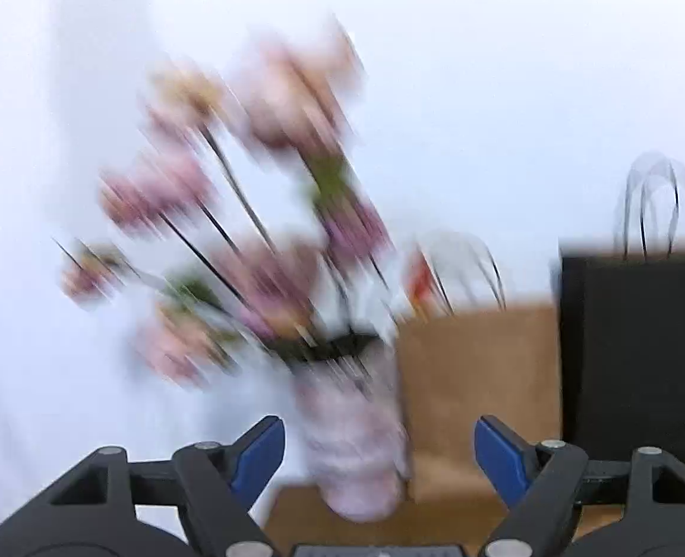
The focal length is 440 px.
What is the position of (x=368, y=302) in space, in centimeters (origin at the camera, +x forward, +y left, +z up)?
(58.3, -3.4, -3.2)

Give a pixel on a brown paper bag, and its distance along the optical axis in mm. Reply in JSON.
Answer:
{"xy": [479, 395], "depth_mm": 527}

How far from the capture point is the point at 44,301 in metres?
0.678

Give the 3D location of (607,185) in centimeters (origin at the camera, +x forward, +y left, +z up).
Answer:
(49.1, -33.7, 12.8)

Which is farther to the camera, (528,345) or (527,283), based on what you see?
(527,283)

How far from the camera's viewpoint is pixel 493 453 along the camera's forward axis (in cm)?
11.6

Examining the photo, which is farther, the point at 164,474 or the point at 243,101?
the point at 243,101

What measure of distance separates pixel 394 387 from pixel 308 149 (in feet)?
1.255

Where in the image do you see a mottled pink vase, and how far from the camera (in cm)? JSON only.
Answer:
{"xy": [351, 453], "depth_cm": 51.2}

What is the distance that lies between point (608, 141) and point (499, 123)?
0.148m

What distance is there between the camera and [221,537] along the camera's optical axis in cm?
6.1

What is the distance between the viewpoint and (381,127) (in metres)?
0.521

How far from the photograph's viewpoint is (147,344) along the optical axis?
1.310ft

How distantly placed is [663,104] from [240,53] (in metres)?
0.561

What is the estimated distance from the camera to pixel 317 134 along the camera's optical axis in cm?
25.7

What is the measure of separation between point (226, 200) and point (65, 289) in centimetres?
23.9

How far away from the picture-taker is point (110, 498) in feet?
0.231

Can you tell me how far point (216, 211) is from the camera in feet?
1.897

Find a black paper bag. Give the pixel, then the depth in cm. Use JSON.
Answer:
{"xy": [650, 351], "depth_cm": 43.5}

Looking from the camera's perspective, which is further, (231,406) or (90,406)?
(90,406)
